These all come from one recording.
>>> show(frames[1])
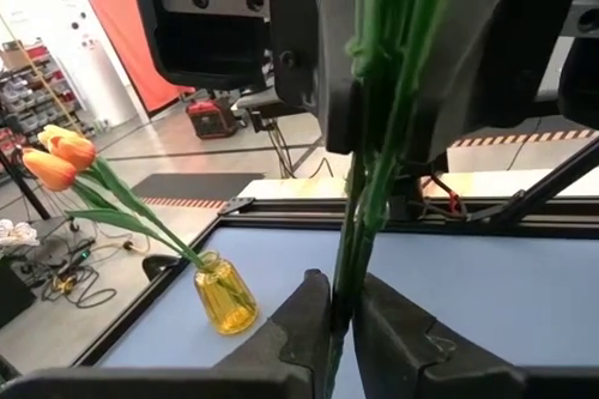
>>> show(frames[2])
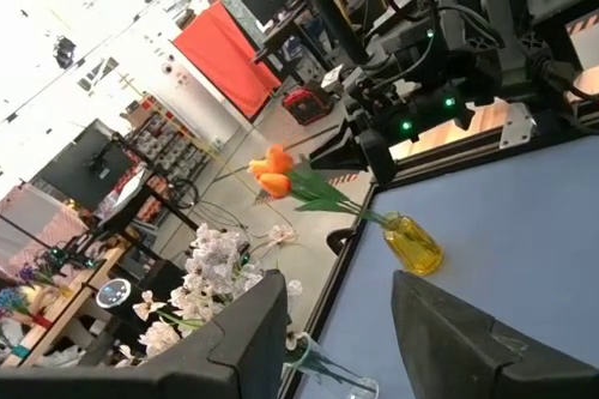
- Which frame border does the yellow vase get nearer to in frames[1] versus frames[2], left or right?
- Left
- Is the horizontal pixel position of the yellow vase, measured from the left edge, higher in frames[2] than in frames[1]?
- Yes
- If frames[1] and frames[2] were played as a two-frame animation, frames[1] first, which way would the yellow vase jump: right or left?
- Right
